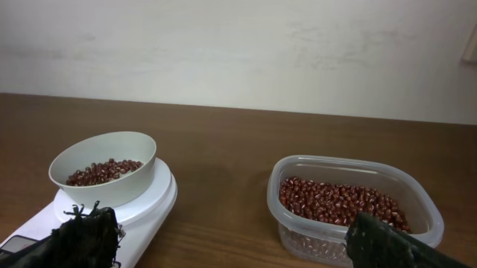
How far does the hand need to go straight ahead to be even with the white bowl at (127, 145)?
0.237 m
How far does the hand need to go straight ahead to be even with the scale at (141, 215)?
0.142 m
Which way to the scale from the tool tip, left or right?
left
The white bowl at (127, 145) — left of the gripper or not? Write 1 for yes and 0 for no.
1
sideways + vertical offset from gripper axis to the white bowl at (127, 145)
left 0.160 m, down 0.089 m
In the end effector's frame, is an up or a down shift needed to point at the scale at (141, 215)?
down
